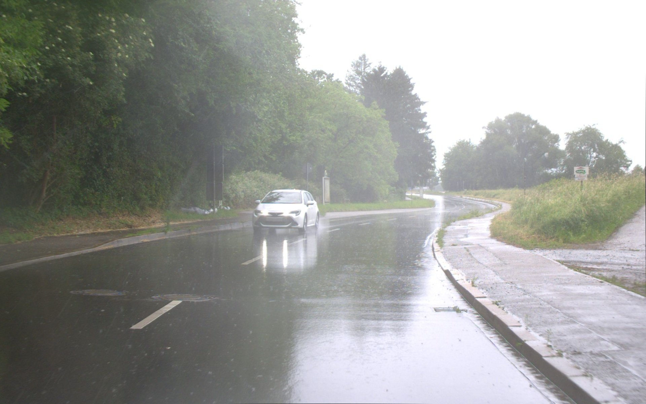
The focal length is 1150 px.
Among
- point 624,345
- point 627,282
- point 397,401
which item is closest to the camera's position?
point 397,401

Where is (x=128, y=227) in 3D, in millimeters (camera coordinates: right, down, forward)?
(-5695, 864, 34146)

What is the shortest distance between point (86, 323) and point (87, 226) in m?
2.64

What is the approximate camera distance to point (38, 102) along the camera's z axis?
2881 cm

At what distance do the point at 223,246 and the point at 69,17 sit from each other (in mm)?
23148

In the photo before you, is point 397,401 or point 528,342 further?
point 528,342

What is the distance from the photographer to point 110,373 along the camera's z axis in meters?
9.16

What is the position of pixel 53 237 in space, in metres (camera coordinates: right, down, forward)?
(-6.53, 0.97, 28.18)

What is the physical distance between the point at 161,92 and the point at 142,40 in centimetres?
645

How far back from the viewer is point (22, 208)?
29573 mm

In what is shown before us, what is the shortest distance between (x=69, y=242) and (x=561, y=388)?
770 inches

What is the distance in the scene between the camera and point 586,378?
28.3 ft

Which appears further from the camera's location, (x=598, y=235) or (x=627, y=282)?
(x=598, y=235)

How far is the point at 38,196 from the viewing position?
30686mm

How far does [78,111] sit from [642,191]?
1607 centimetres

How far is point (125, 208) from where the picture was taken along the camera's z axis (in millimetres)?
36104

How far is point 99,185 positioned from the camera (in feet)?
114

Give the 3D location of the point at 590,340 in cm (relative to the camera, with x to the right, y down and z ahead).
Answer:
(247, 129, 1051)

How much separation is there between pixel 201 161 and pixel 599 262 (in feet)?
89.6

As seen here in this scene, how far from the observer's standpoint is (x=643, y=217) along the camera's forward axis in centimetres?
3091

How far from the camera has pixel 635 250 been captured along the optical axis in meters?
24.1

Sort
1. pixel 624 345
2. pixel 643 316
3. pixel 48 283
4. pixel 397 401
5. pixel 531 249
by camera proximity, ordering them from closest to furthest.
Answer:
pixel 397 401, pixel 624 345, pixel 643 316, pixel 531 249, pixel 48 283
